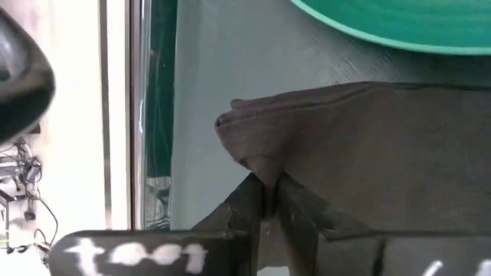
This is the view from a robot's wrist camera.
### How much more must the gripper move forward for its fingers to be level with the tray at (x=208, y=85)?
11 cm from the fingertips.

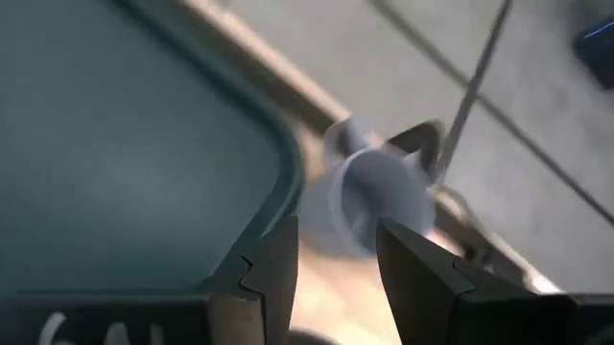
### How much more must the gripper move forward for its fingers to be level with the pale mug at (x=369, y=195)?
16 cm from the fingertips.

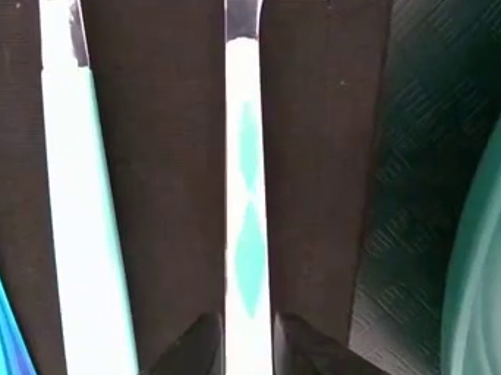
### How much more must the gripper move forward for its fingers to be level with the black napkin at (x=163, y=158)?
2 cm from the fingertips.

